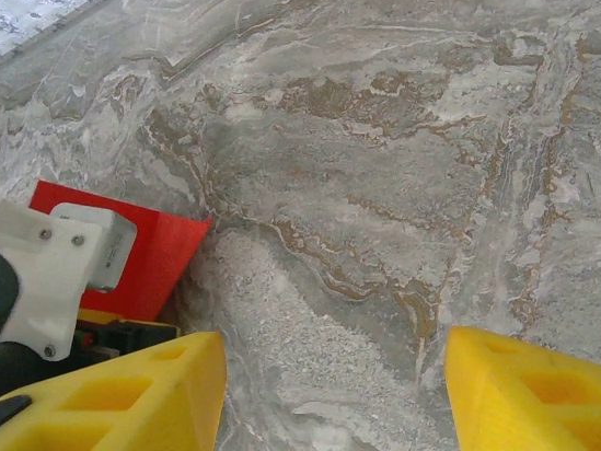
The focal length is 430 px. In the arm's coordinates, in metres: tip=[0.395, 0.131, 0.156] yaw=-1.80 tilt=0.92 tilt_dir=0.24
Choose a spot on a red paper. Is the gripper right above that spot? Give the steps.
Red paper: at (168, 240)
Where the gripper would land: (484, 344)
Error right in the image: about -0.209 m
Error up in the image: about 0.076 m
Image right, in the arm's axes = (cos(yaw), sin(yaw)) = (cos(-1.80), sin(-1.80)) = (-0.227, -0.974)
Image up, in the arm's axes = (-sin(yaw), cos(yaw)) = (0.974, -0.227)
Move = error right * image right + error up * image up = -0.209 * (-0.227, -0.974) + 0.076 * (0.974, -0.227) = (0.121, 0.186) m
Target = tip + move = (0.395, 0.131) + (0.121, 0.186) = (0.516, 0.317) m
Length of the move = sqrt(0.121^2 + 0.186^2) = 0.222 m
Lined up (within 0.02 m)? 0.222 >= 0.02, so no
